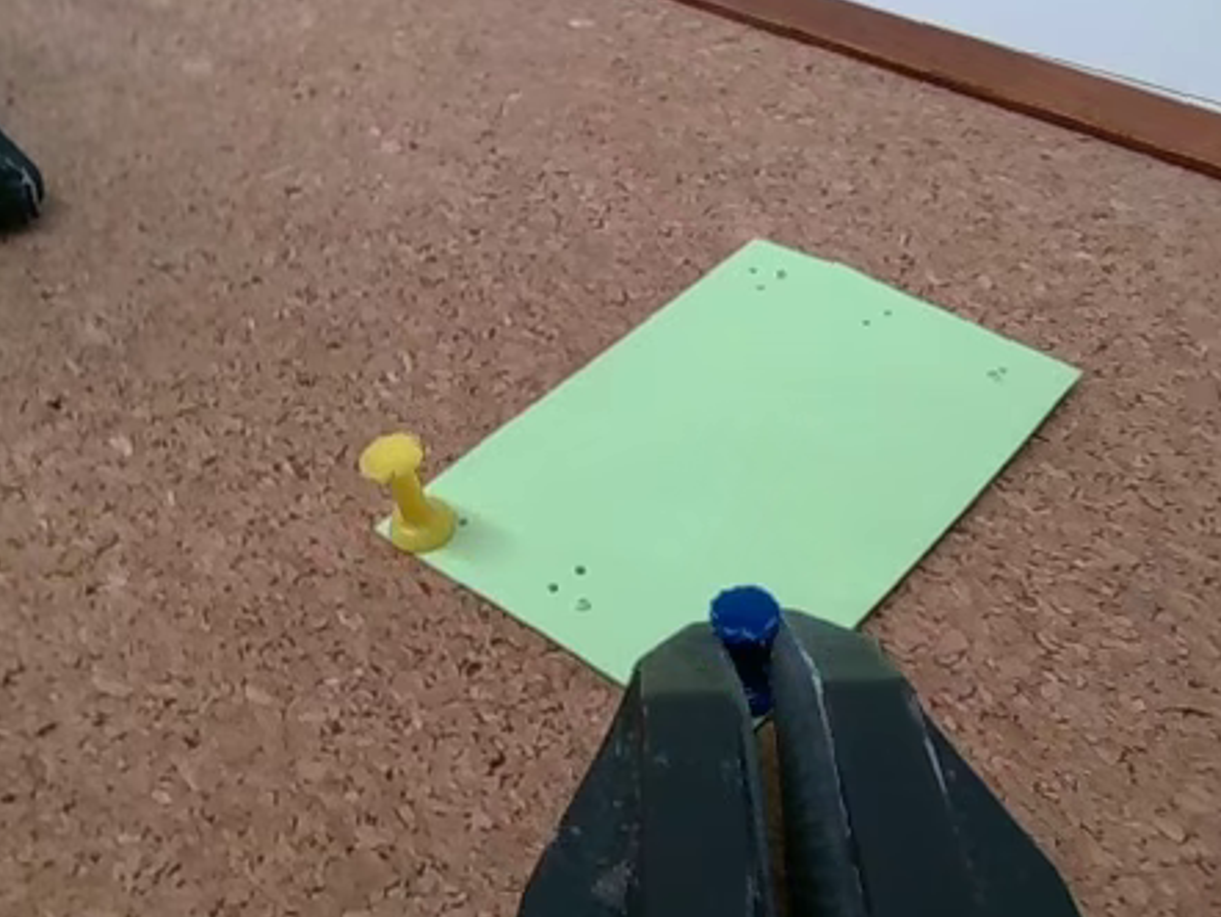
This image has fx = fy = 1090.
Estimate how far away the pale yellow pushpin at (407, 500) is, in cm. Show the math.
Physical size ≈ 1.4 cm
Edges: (376, 438), (433, 551)
Size in the image = √((433 − 376)² + (551 − 438)²) = 127 px
Depth = focal length × physical size / size in the image = 1090 × 1.4 / 127 = 12.0 cm
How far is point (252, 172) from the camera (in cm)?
18.1
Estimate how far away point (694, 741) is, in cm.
7.7
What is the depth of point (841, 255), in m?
0.162
